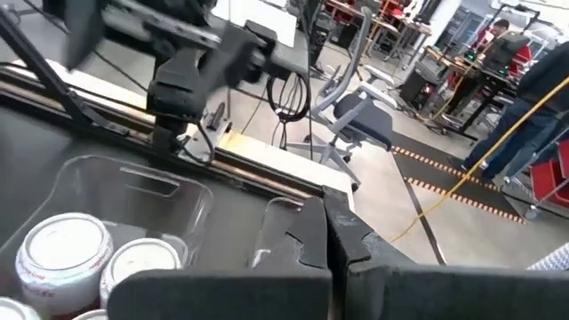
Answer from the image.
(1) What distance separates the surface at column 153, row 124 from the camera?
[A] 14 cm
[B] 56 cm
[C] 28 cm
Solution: [B]
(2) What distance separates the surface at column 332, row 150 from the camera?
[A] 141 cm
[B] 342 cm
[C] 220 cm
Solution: [C]
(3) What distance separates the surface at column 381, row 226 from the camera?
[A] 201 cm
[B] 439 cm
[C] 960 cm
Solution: [A]
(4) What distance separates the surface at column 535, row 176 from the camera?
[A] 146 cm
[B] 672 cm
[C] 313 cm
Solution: [C]
